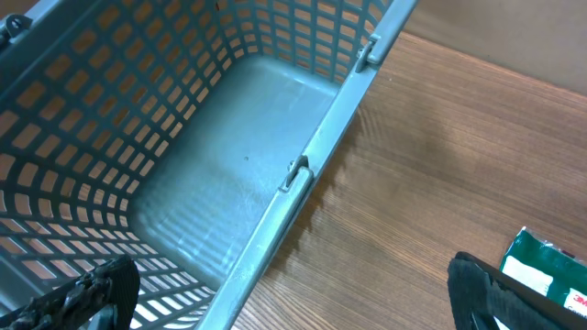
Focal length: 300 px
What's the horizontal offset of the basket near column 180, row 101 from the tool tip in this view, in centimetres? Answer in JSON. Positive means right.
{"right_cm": -17.3}

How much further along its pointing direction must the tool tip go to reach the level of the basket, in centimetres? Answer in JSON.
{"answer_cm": 37.4}

